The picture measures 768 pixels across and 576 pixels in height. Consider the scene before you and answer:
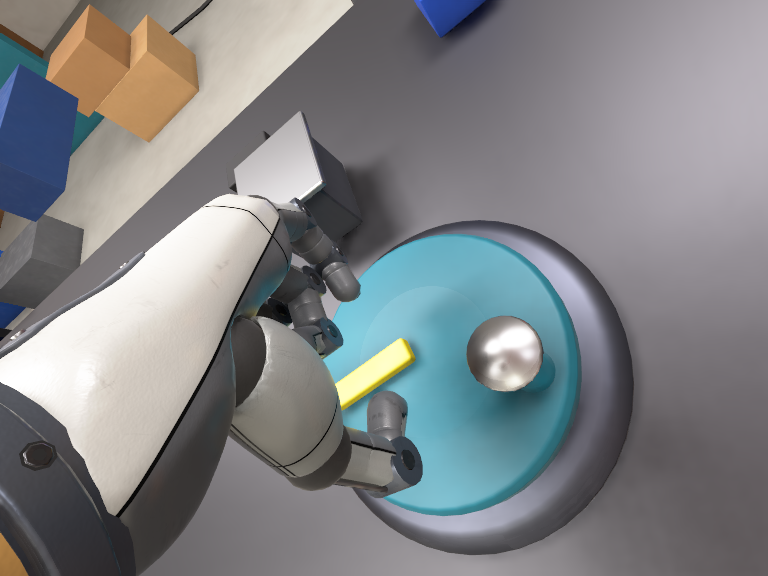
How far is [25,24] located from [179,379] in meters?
8.664

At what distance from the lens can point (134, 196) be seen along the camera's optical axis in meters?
2.751

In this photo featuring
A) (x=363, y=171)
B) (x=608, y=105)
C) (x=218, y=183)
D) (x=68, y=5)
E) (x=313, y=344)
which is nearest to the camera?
(x=313, y=344)

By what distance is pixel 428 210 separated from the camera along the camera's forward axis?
0.294 metres

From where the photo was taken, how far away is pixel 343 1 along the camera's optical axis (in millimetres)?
2094

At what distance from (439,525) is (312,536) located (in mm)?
99

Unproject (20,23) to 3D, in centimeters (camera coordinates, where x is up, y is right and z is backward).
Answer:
(378.3, -519.9, -592.2)

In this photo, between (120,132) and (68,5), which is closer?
(120,132)

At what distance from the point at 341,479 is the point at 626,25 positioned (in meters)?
0.303

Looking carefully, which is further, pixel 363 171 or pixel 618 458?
pixel 363 171

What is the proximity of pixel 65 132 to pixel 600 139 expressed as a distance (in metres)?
2.135

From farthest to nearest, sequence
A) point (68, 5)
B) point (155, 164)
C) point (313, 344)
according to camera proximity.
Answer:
point (68, 5)
point (155, 164)
point (313, 344)

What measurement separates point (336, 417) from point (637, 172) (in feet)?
0.693

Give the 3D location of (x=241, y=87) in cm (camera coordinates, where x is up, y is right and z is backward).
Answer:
(116.5, -82.8, -240.5)

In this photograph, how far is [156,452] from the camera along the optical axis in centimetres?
6.7

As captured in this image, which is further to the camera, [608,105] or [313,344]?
[608,105]

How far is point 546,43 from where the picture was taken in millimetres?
283

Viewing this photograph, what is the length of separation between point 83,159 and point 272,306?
14.416 ft

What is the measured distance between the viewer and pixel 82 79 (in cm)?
246.4

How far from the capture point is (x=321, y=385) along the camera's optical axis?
4.23 inches

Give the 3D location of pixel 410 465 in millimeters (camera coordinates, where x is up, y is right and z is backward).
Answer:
(-62, 9, -144)

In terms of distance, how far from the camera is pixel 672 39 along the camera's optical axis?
0.778 ft

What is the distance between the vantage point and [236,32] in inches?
105.49
